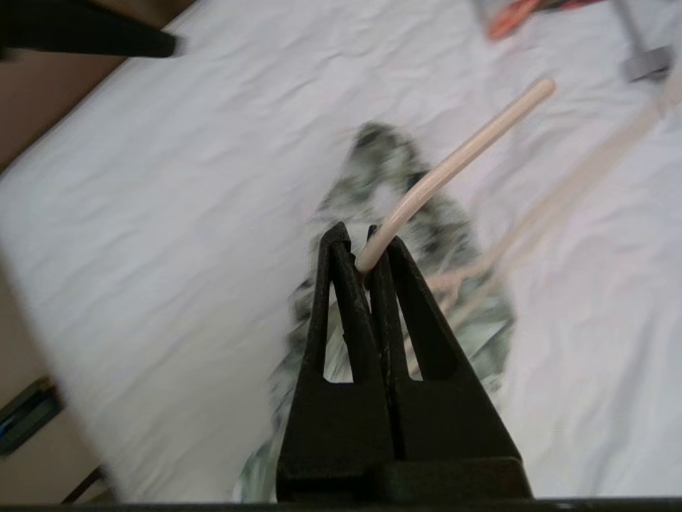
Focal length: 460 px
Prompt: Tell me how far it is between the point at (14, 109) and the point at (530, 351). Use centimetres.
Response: Straight line: 173.4 centimetres.

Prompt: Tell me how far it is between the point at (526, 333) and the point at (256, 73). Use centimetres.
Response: Straight line: 52.8 centimetres.

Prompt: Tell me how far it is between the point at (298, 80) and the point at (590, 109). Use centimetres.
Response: Straight line: 39.7 centimetres.

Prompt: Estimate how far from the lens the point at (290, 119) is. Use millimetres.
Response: Close to 663 millimetres.

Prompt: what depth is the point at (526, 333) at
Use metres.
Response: It's about 0.514 metres away.

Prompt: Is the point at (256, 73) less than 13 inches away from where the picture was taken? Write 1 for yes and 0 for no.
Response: 0

